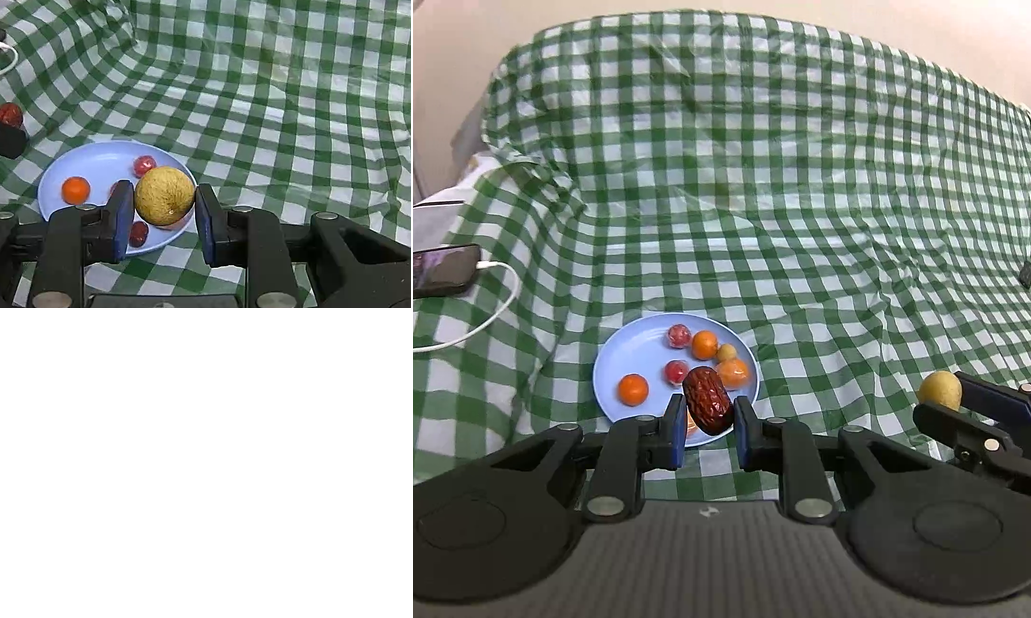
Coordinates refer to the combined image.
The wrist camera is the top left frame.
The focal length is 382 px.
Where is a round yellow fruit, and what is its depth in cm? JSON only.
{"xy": [164, 195], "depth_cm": 13.4}
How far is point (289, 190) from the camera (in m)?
0.497
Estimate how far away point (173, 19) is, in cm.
78.1
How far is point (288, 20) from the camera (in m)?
0.733
